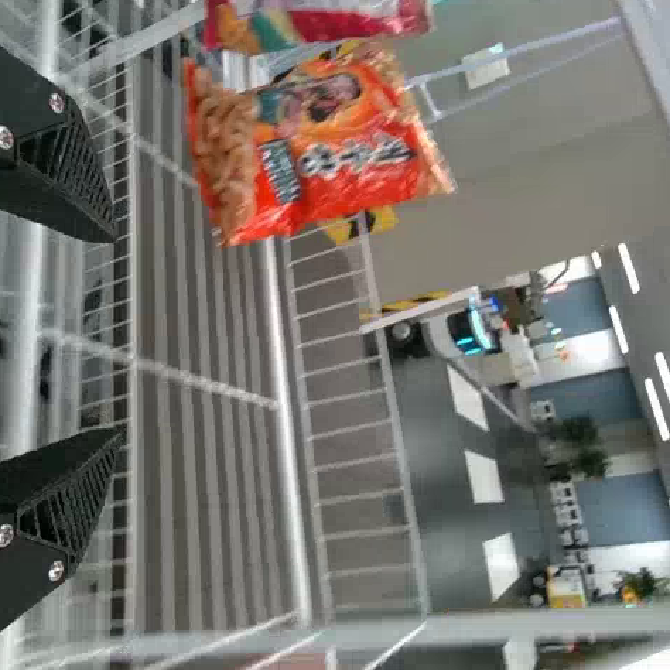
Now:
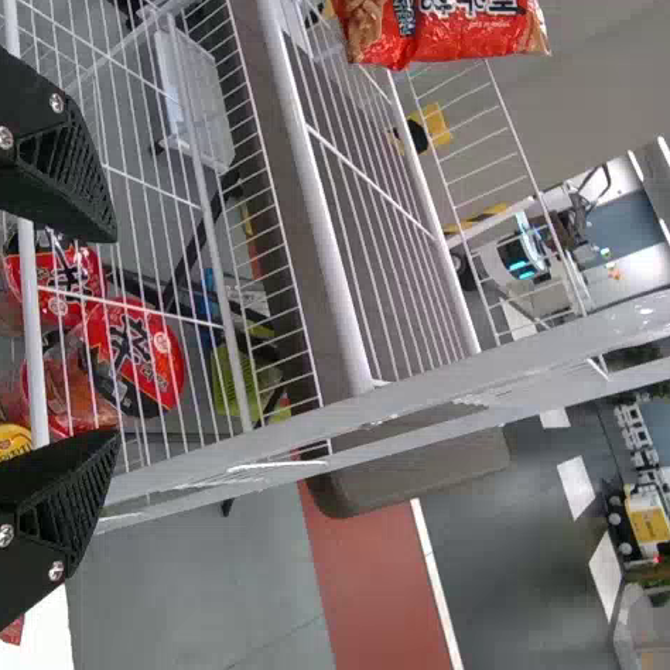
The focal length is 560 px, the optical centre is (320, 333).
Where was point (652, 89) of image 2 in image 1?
[597, 204]
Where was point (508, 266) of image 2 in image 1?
[455, 340]
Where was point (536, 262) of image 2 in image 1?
[482, 340]
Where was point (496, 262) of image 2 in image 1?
[445, 334]
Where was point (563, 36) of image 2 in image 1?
[514, 142]
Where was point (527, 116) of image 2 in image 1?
[476, 211]
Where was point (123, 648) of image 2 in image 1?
out of view
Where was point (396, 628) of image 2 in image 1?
out of view
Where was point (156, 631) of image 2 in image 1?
out of view
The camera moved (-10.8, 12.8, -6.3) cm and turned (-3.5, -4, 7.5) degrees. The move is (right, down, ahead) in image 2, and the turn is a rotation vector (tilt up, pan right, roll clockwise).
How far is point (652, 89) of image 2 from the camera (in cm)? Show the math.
In image 1: (597, 204)
Lens distortion: small
With the camera's turn undone = (597, 204) rotated by (3.5, 4, -7.5) degrees = (630, 122)
Parallax in y = 122 - 89 = 33 px
Pixels from centre = 122 - 333 = -211 px
Depth = (focal length × move down - pixels from centre × move ahead) / parallax = (560 × 12.8 - (-211) × (-6.3)) / 33 = (7168 - 1329.3) / 33 = 5838.7 / 33 = 176.9 cm
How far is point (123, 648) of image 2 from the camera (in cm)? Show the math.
In image 1: out of view, so can't triangulate
Depth by eye ≈ 116.1 cm
